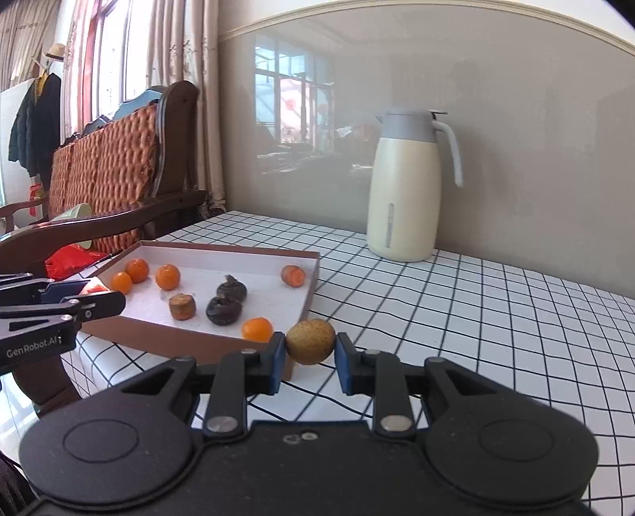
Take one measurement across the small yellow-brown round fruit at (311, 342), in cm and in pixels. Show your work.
True span ≈ 2.1 cm
Endpoints: (309, 320), (313, 364)
Span in pixels = √((313 - 309)² + (364 - 320)²) = 44 px
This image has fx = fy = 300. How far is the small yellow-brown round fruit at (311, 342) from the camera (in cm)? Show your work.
Distance from the camera = focal length · true span / span in pixels = 300 · 2.1 / 44 = 14.3 cm
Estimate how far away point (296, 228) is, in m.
0.678
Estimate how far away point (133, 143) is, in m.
0.732
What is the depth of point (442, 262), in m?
0.516
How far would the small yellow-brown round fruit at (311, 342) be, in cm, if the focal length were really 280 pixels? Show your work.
Distance from the camera = focal length · true span / span in pixels = 280 · 2.1 / 44 = 13.4 cm
